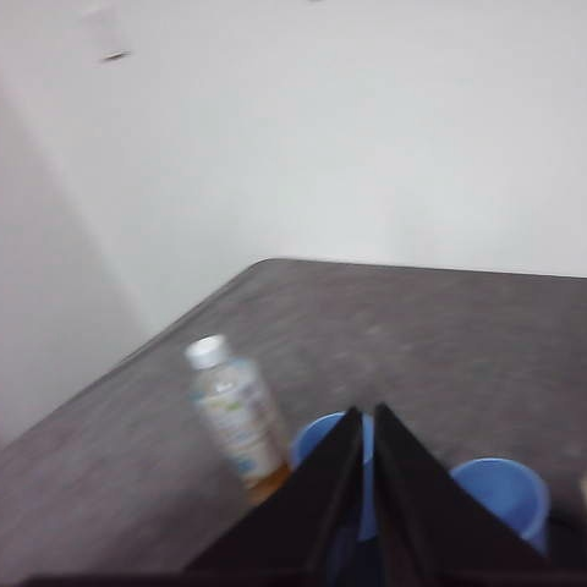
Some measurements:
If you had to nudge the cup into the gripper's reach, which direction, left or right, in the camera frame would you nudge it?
left
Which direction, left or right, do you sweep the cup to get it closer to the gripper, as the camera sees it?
left
